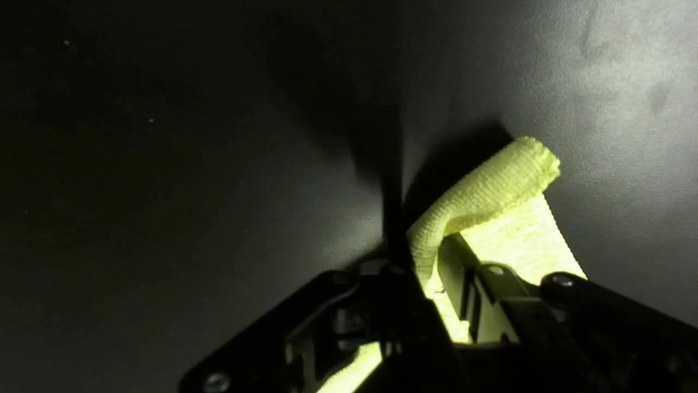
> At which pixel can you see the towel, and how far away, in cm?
(491, 186), 14.8 cm
